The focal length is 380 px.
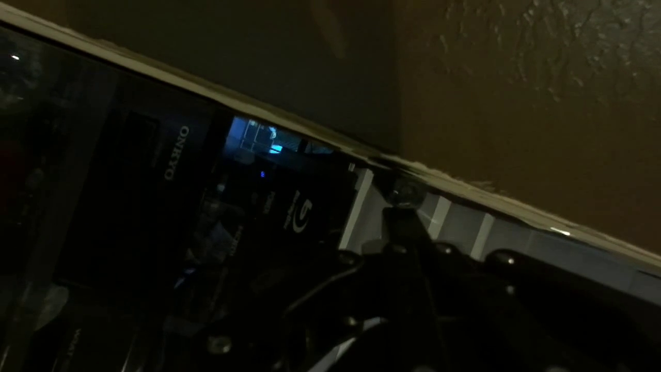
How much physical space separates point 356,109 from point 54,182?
6.67 inches

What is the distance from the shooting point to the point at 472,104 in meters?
0.17

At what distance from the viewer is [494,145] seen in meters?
0.17

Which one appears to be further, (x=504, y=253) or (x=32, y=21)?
(x=32, y=21)

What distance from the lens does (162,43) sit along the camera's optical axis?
160mm

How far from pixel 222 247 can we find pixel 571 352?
18.4cm

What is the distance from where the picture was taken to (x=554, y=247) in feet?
1.12

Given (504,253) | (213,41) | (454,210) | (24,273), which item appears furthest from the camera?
(454,210)

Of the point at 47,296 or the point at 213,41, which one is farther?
the point at 47,296

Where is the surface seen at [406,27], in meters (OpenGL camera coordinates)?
(0.033, 0.072, -0.170)

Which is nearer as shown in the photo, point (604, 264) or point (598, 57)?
point (598, 57)

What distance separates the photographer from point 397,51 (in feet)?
0.56

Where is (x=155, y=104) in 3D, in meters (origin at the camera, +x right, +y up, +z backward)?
(-0.099, 0.047, -0.212)

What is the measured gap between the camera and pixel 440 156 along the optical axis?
0.561ft

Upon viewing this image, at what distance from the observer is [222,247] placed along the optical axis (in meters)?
0.22

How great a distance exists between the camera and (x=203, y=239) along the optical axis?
0.22m

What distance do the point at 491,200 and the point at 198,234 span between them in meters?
0.16

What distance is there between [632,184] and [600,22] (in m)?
0.08

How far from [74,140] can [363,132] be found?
159mm

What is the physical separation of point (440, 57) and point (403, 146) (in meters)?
0.04

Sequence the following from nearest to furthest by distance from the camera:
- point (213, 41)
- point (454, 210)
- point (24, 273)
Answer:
point (213, 41)
point (24, 273)
point (454, 210)

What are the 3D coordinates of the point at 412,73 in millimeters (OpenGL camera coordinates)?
(36, 51, -170)

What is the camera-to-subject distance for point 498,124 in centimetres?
17.4
